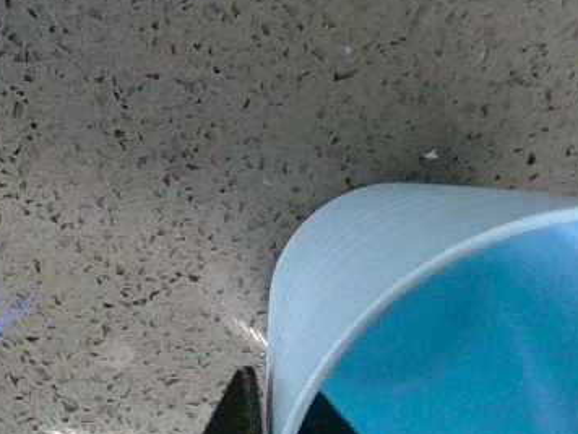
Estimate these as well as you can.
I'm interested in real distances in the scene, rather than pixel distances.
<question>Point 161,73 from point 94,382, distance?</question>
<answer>7.6 cm.</answer>
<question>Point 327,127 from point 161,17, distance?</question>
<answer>4.6 cm.</answer>
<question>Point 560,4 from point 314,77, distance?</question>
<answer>6.4 cm.</answer>
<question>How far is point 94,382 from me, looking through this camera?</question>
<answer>15.4 cm.</answer>
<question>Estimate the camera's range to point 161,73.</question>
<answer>14.9 cm.</answer>
